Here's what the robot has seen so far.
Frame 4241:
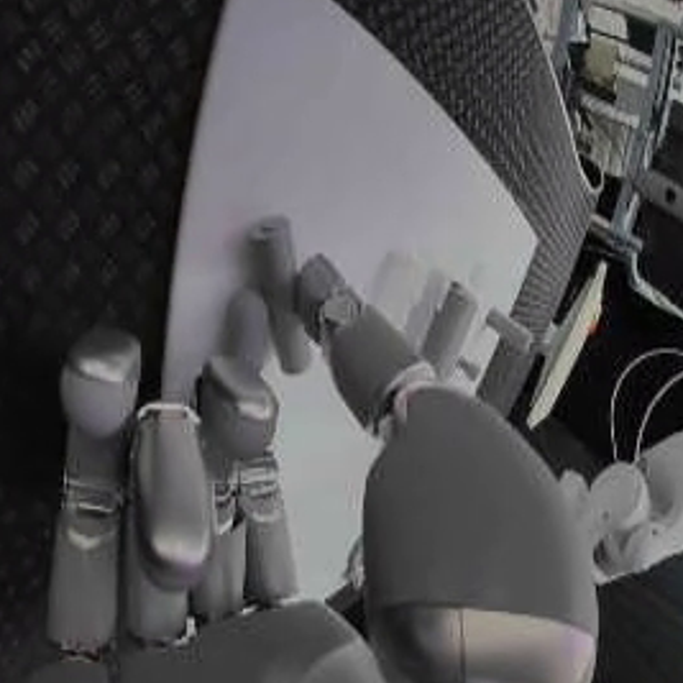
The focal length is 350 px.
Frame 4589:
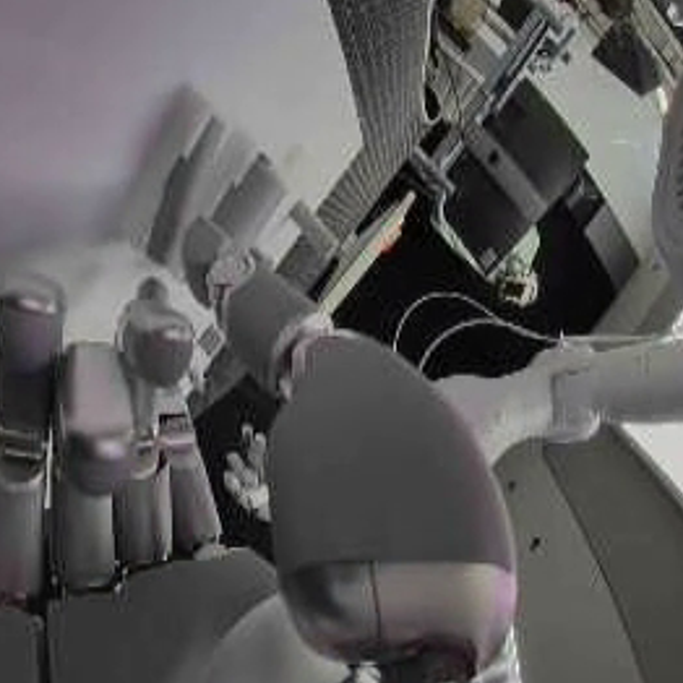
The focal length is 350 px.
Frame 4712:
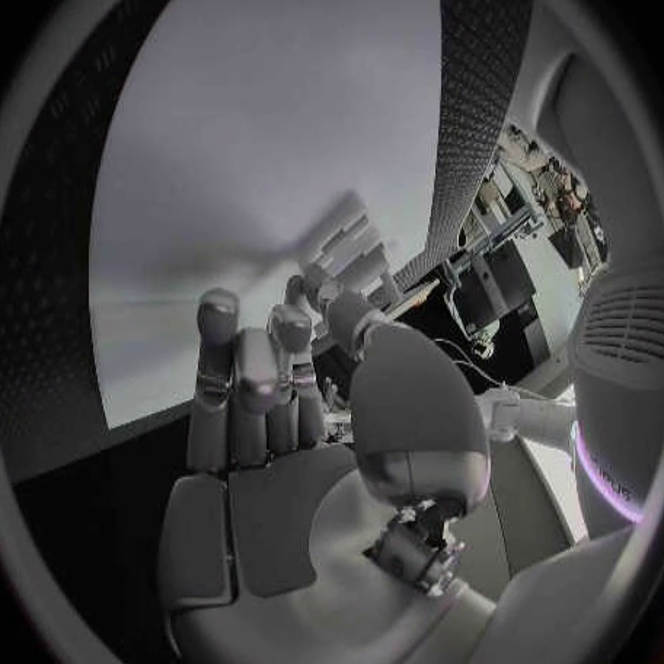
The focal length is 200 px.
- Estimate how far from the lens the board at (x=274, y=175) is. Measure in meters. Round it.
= 0.07
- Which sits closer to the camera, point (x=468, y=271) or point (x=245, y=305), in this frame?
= point (x=245, y=305)
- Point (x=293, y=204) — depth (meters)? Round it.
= 0.09
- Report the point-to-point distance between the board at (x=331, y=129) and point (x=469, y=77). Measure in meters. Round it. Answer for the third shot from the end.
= 0.11
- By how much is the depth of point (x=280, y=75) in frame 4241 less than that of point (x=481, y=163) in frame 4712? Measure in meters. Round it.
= 0.05
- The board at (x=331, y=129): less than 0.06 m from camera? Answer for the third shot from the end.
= no
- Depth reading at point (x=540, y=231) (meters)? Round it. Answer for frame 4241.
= 0.37
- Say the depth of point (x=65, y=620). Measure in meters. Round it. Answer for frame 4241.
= 0.05
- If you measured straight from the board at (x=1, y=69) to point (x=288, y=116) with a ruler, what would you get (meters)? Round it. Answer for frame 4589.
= 0.15
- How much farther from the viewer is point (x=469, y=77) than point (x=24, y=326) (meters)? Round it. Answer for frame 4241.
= 0.10
